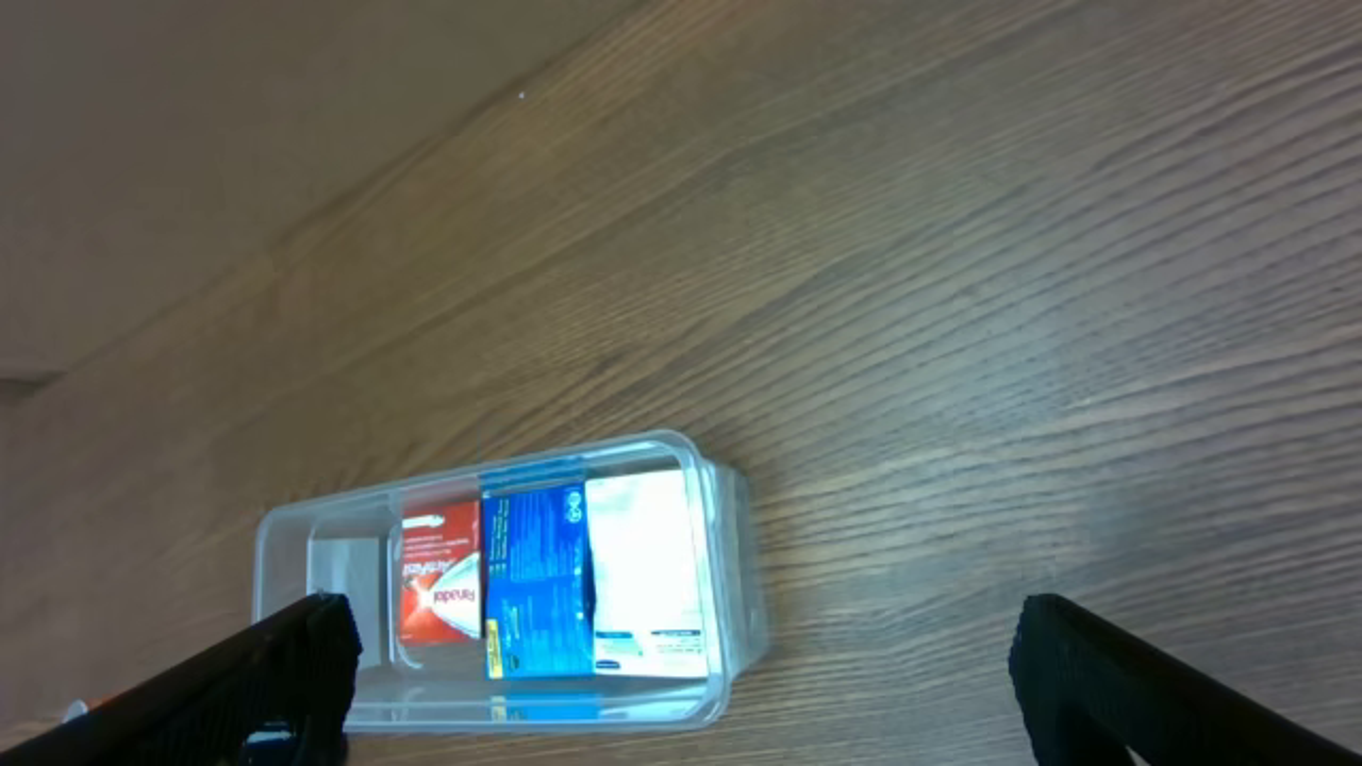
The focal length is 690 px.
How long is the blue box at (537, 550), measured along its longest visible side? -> 11.0 centimetres
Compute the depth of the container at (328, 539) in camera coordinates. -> 46.3 centimetres
